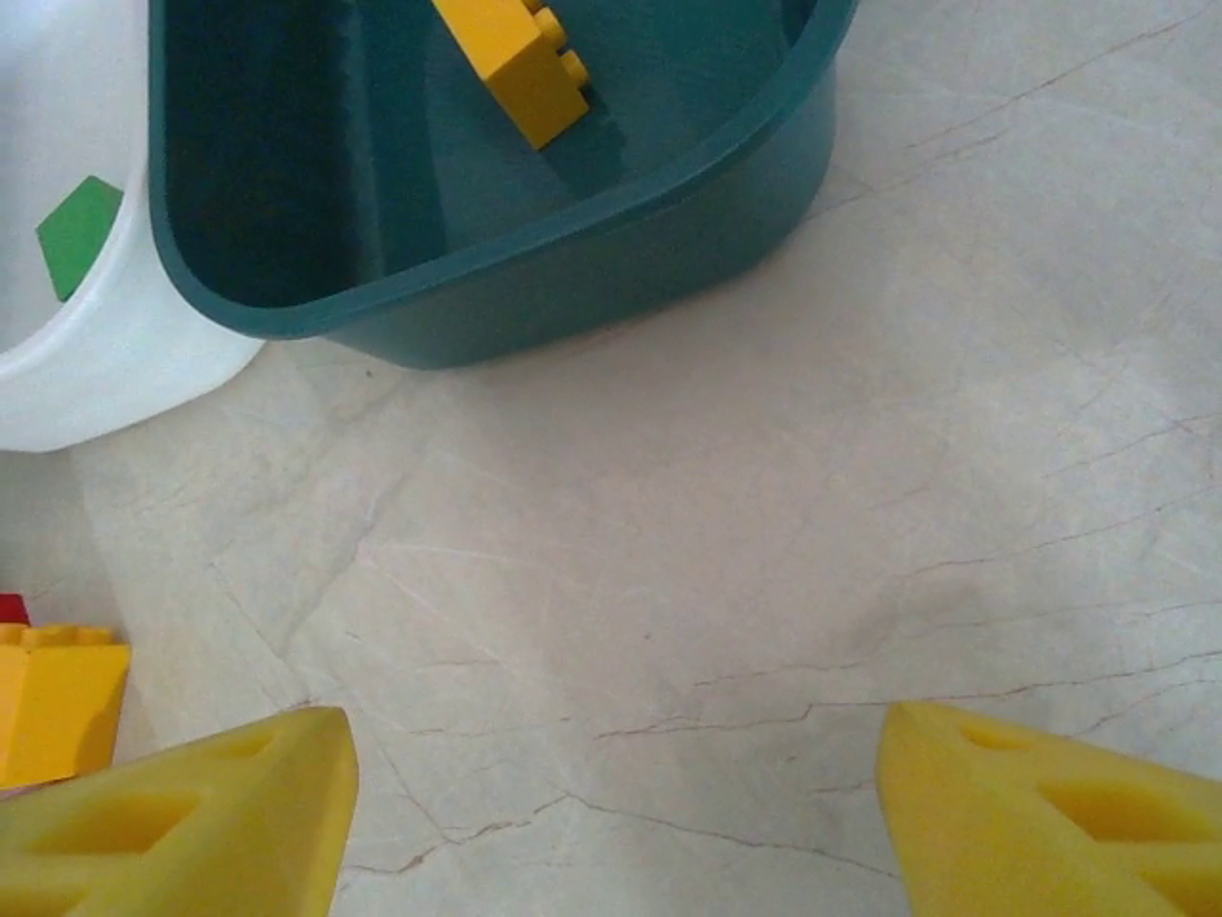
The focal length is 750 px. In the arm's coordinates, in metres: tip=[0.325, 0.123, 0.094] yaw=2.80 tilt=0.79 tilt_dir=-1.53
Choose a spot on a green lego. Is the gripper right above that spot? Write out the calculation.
Green lego: pixel (79, 234)
Spot straight below the gripper: (742, 705)
Gap right in the picture ≈ -0.223 m
Gap up in the picture ≈ 0.158 m
Picture right, in the arm's axes = (cos(yaw), sin(yaw)) = (cos(2.80), sin(2.80)) = (-0.942, 0.335)
Picture up, in the arm's axes = (-sin(yaw), cos(yaw)) = (-0.335, -0.942)
Move = gap right × picture right + gap up × picture up = -0.223 × (-0.942, 0.335) + 0.158 × (-0.335, -0.942) = (0.157, -0.224) m
New position = tip + move = (0.325, 0.123) + (0.157, -0.224) = (0.482, -0.101) m
Distance to move = √(0.157² + (-0.224)²) = 0.274 m
Lined up (within 0.02 m)? 0.274 ≥ 0.02, so no
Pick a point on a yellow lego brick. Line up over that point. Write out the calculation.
Yellow lego brick: pixel (512, 62)
Spot straight below the gripper: (742, 705)
Gap right in the picture ≈ -0.041 m
Gap up in the picture ≈ 0.155 m
Picture right, in the arm's axes = (cos(yaw), sin(yaw)) = (cos(2.80), sin(2.80)) = (-0.942, 0.335)
Picture up, in the arm's axes = (-sin(yaw), cos(yaw)) = (-0.335, -0.942)
Move = gap right × picture right + gap up × picture up = -0.041 × (-0.942, 0.335) + 0.155 × (-0.335, -0.942) = (-0.013, -0.160) m
New position = tip + move = (0.325, 0.123) + (-0.013, -0.160) = (0.312, -0.037) m
Distance to move = √((-0.013)² + (-0.160)²) = 0.161 m
Lined up already (within 0.02 m)? 0.161 ≥ 0.02, so no
